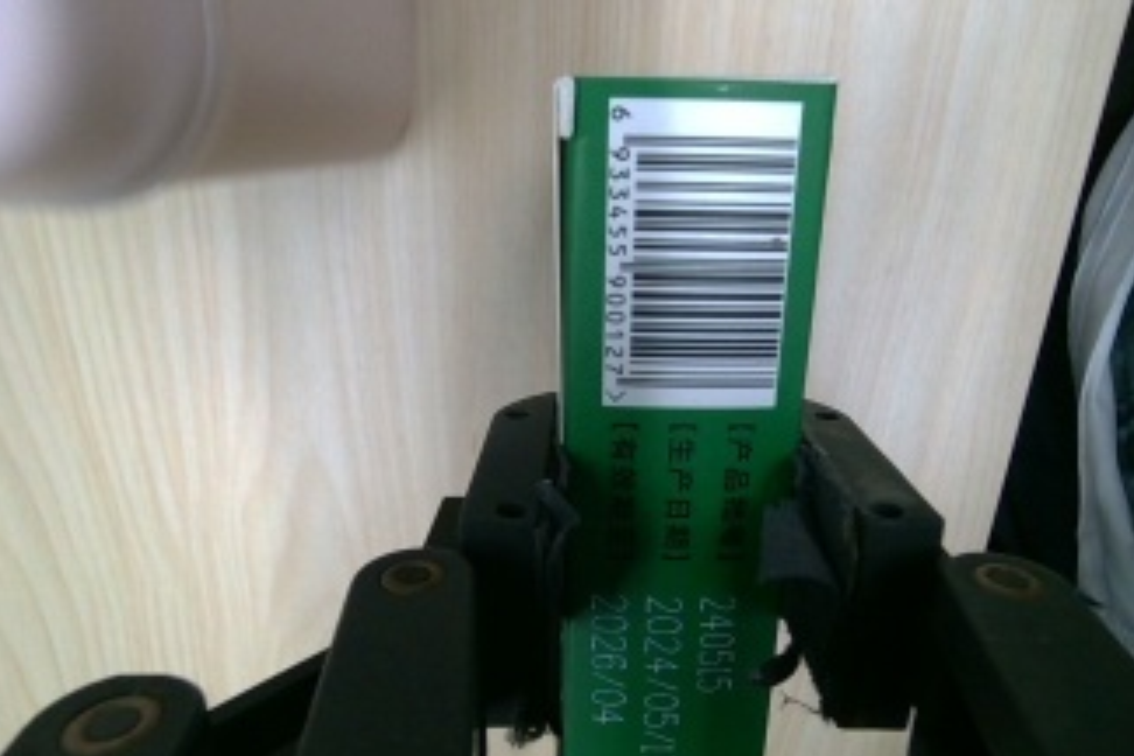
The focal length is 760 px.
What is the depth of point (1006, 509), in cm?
31.8
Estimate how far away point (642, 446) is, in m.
0.09
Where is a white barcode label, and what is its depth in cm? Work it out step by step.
Pixel: (705, 152)
Edge pixels: (696, 408), (705, 104)
Apparent size = sqrt((705 - 696)**2 + (408 - 104)**2) = 304 px
Physical size ~ 3.4 cm
Distance = focal length * physical size / apparent size = 760 * 3.4 / 304 = 8.5 cm
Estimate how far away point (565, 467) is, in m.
0.09
